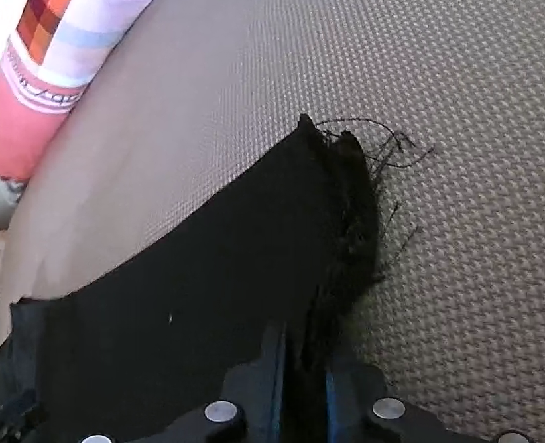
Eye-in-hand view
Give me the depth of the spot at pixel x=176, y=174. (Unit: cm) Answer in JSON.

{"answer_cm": 22.3}

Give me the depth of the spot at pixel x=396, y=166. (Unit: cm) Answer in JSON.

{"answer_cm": 11.5}

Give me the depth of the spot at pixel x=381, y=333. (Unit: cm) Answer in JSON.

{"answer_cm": 10.4}

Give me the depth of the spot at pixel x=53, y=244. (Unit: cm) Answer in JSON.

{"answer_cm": 43.0}

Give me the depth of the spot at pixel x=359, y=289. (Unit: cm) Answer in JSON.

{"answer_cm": 11.2}

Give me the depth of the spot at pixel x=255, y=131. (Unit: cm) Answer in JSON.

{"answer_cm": 17.6}

